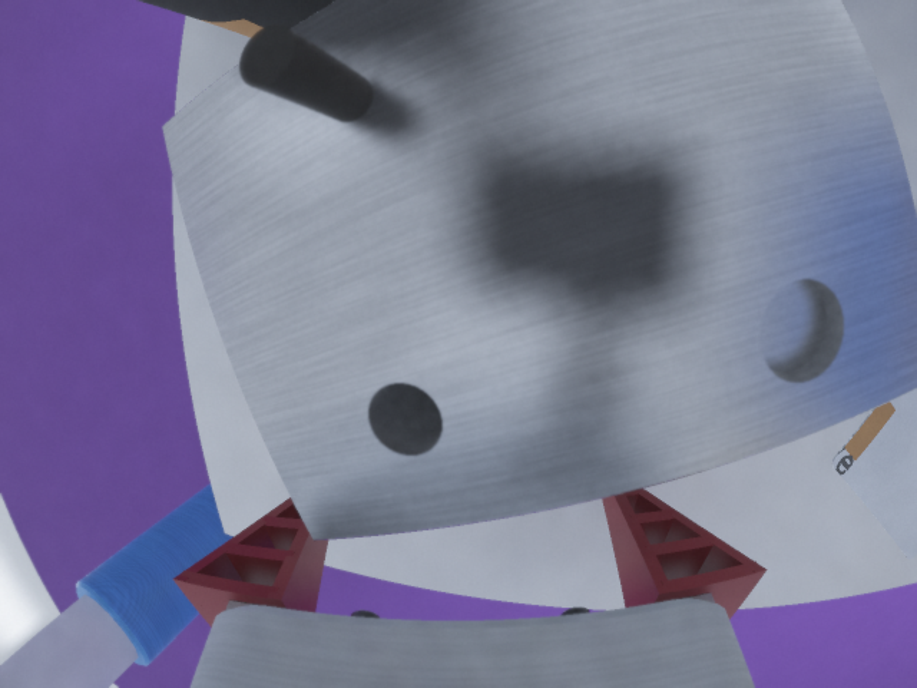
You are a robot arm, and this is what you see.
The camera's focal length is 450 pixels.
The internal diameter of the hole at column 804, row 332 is 0.5 inches.
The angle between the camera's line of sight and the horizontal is 70°.
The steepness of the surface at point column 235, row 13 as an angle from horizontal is 86°.
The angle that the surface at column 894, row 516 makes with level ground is 0°.
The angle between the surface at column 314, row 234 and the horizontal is 0°.
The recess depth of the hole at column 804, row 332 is 0.2 inches.
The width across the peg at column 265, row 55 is 0.3 inches.
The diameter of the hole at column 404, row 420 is 0.4 inches.
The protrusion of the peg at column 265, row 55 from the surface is 0.7 inches.
